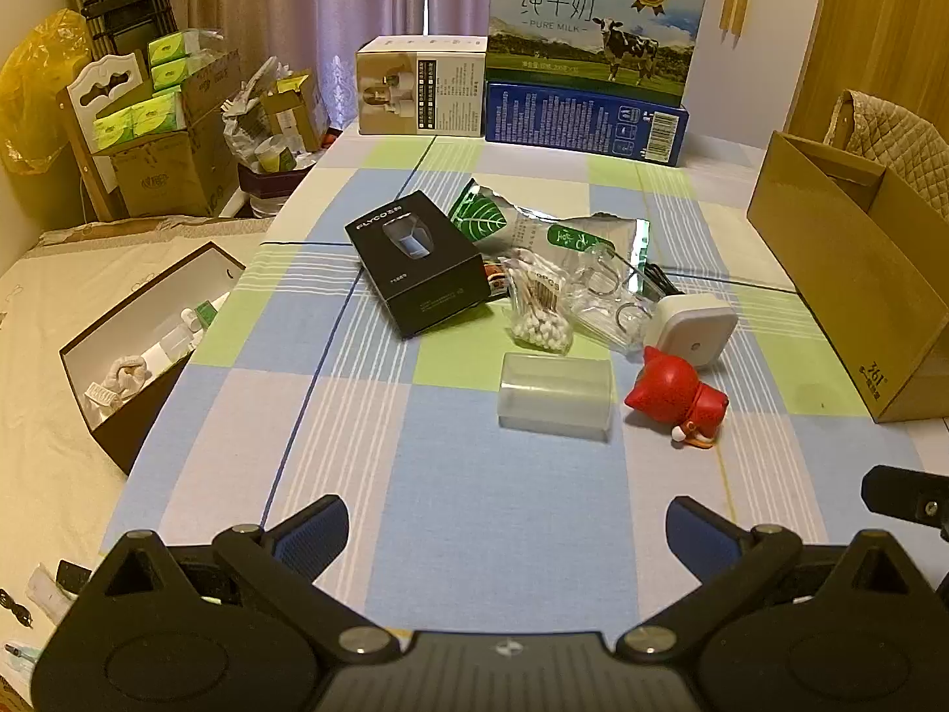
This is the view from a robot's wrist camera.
From where this photo was taken, how far away is the figurine @ [669, 390]? Use centimetres. No need to be exact. Reply in plain English.
Somewhere near 31 cm.
Jaw opening for the black box @ [425, 269]? Use centimetres. No need to be exact. Reply in plain English.
My estimate is 8 cm.
how far away is the blue carton @ [563, 118] from the camera in this shot
Use centimetres. No need to be exact. Reply in plain English.
The depth is 60 cm.
Which of the two, the tan box @ [294, 106] or the black box @ [425, 269], is further from the camera? Reply in plain English.
It's the tan box.
depth of the cardboard box @ [927, 331]
Use centimetres. No need to be exact. Reply in plain English.
About 27 cm from the camera.
